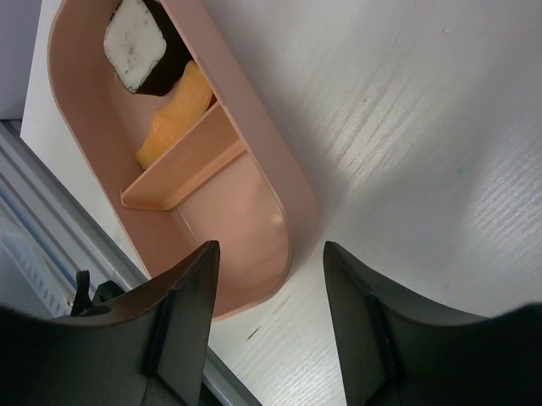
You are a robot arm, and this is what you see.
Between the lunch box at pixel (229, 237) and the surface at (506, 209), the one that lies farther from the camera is the lunch box at pixel (229, 237).
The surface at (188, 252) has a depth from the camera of 213 mm.
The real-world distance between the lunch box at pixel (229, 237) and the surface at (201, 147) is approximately 58 mm.
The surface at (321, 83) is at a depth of 162 mm.
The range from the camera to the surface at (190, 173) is 195 mm.
